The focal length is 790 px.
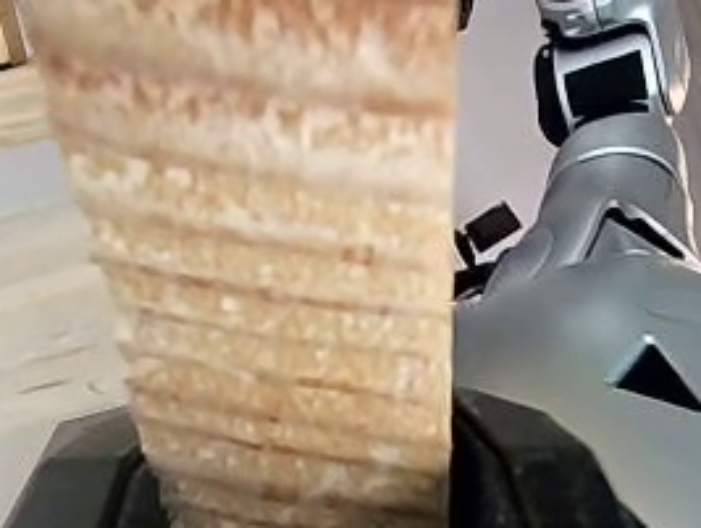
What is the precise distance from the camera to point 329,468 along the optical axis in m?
0.072

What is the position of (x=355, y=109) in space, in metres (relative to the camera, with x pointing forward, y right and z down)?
(0.063, 0.000, -0.012)

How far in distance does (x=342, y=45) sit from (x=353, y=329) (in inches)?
0.88

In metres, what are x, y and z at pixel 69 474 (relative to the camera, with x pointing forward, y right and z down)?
(0.070, -0.026, 0.019)

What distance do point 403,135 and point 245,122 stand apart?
0.040 feet

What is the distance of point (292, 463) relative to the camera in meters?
0.072

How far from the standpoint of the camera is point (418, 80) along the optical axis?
0.063m

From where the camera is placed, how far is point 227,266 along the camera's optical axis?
6.5 cm

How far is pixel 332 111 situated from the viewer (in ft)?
0.206

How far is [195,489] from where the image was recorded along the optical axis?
2.86 inches

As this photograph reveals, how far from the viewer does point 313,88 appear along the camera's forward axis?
0.062 m

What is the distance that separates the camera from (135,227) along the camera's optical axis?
64 millimetres

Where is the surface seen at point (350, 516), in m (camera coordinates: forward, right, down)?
(0.075, 0.000, 0.025)

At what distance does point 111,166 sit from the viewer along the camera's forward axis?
0.063 m
